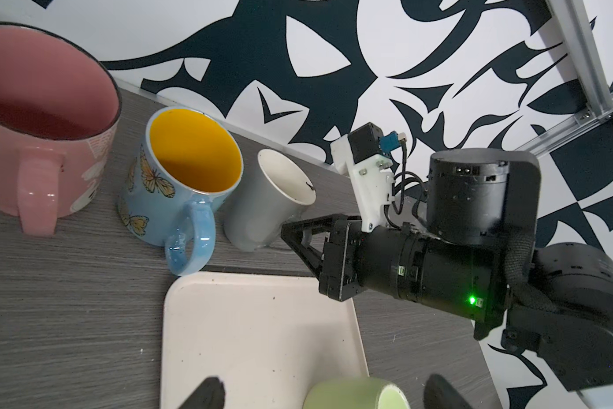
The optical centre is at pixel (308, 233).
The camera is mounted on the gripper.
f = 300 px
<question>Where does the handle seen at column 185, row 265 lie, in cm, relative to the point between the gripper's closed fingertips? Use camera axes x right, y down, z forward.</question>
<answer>[-12.0, -1.8, 17.2]</answer>
